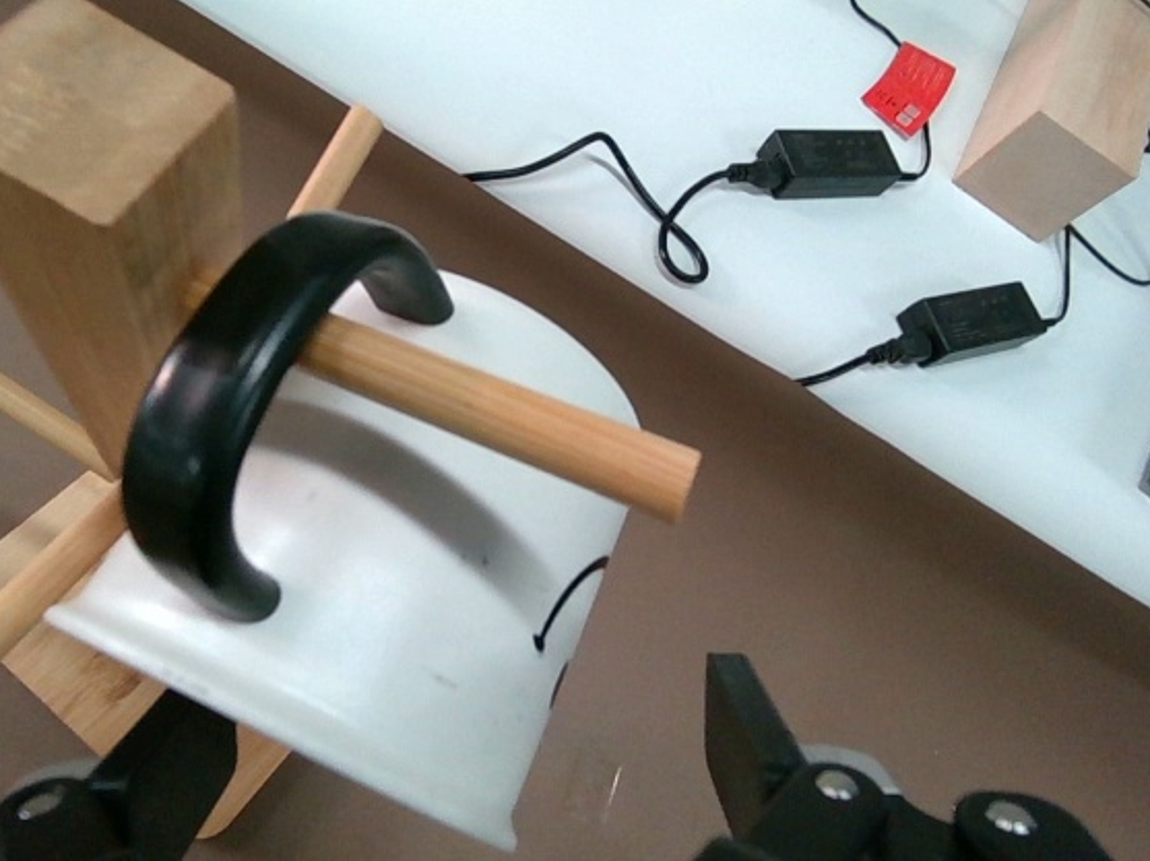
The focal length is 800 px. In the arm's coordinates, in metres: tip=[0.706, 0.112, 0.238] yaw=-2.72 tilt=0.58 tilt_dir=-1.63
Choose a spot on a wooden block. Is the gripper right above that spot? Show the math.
Wooden block: at (79, 143)
Where the gripper would land: (474, 676)
Error right in the picture ~ -0.067 m
Error up in the picture ~ 0.051 m
Picture right, in the arm's axes = (cos(yaw), sin(yaw)) = (cos(-2.72), sin(-2.72)) = (-0.912, -0.409)
Picture up, in the arm's axes = (-sin(yaw), cos(yaw)) = (0.409, -0.912)
Move = error right * picture right + error up * picture up = -0.067 * (-0.912, -0.409) + 0.051 * (0.409, -0.912) = (0.082, -0.019) m
Goal = tip + move = (0.706, 0.112) + (0.082, -0.019) = (0.788, 0.093) m
Length of the move = sqrt(0.082**2 + (-0.019)**2) = 0.084 m
Lined up (within 0.02 m)? 0.084 >= 0.02, so no
